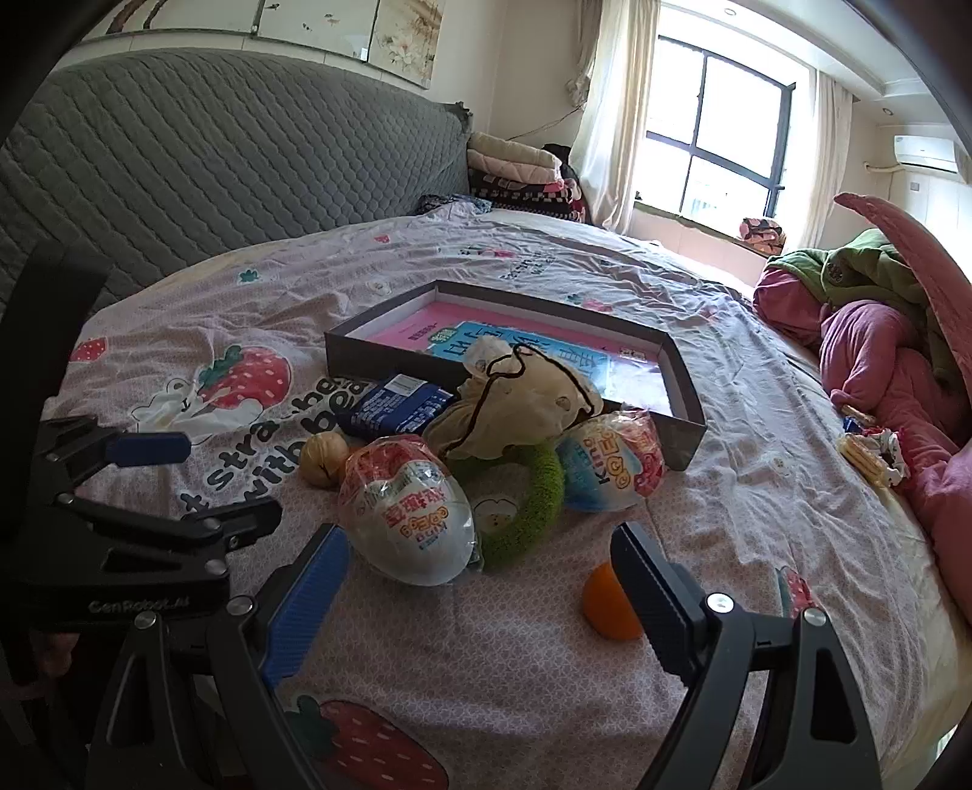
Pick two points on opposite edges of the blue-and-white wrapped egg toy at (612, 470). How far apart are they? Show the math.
Physical span ≈ 5.2 cm
Opposite edges: (600, 416), (621, 510)
Span in the image = √((621 - 600)² + (510 - 416)²) = 96 px
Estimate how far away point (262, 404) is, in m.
0.24
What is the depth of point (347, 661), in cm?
12.6
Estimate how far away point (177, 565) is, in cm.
7.8
